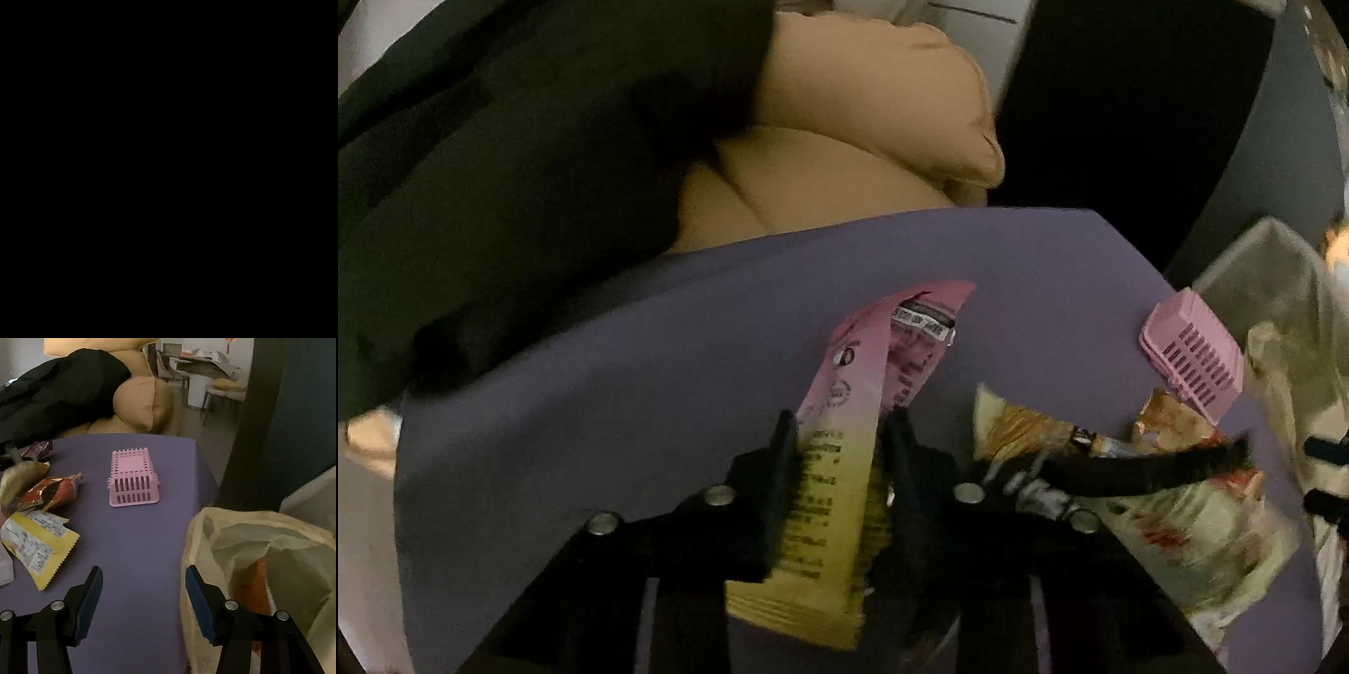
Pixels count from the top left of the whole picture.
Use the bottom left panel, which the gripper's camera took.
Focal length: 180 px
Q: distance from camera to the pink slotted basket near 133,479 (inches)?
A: 7.7 inches.
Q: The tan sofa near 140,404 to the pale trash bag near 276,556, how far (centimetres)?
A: 41.8 centimetres.
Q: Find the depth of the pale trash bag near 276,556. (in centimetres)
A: 19.3 centimetres.
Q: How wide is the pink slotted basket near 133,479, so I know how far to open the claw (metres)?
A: 0.053 metres.
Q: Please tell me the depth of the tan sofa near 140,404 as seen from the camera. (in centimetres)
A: 37.3 centimetres.
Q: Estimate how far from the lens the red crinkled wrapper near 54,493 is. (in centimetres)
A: 18.6 centimetres.
